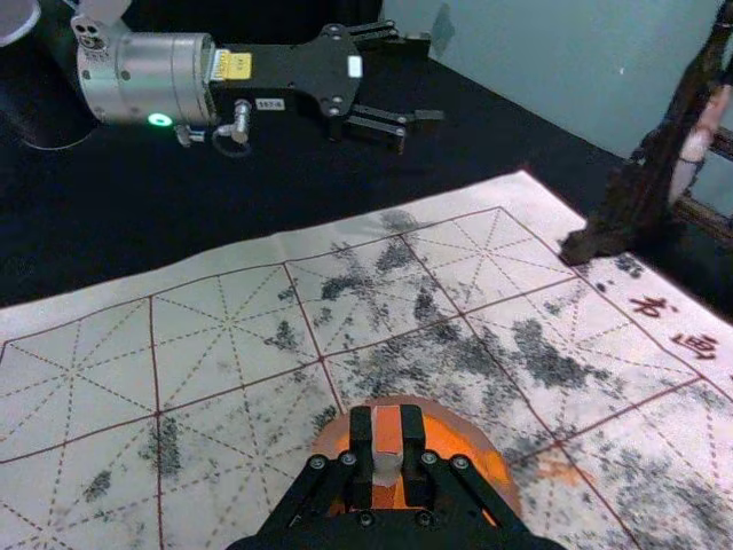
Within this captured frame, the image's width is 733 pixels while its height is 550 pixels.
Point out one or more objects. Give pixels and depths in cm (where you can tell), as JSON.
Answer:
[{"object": "small block", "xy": [388, 430], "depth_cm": 15.4}, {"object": "dish", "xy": [501, 487]}]

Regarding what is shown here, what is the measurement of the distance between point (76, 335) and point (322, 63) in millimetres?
244

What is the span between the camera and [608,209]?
1.026 ft

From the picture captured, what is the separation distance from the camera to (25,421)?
257 millimetres

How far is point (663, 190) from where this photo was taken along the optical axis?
0.954ft

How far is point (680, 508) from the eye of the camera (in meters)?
0.206

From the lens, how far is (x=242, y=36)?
31.64 inches

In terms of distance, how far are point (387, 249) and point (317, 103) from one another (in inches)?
5.02

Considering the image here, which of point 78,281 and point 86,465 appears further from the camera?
point 78,281

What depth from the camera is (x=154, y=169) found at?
467 millimetres

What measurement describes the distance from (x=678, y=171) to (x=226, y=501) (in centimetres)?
31.7

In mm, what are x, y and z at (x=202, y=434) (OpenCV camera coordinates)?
(-88, 87, 246)

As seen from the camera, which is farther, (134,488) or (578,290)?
(578,290)

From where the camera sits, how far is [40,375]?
0.279 m

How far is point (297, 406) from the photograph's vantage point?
0.843 ft

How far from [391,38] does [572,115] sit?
0.282 meters

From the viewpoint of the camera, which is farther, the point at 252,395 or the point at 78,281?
the point at 78,281

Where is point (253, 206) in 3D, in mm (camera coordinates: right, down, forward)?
(-100, -62, 410)
